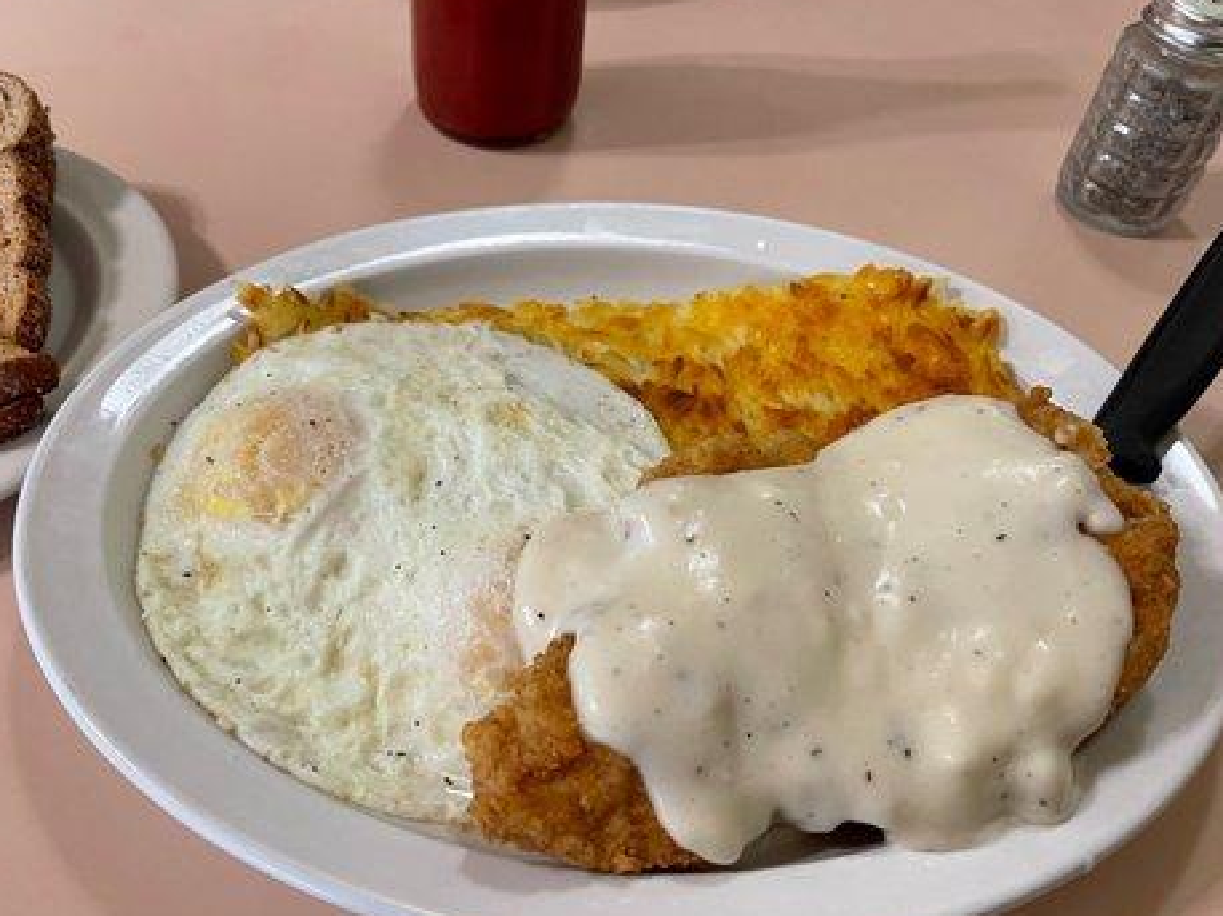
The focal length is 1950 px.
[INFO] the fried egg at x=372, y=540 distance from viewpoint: 52 centimetres
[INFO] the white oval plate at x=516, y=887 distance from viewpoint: 46 centimetres
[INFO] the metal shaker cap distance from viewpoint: 63 centimetres
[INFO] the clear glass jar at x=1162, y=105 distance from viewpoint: 65 centimetres
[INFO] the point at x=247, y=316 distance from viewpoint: 58 centimetres
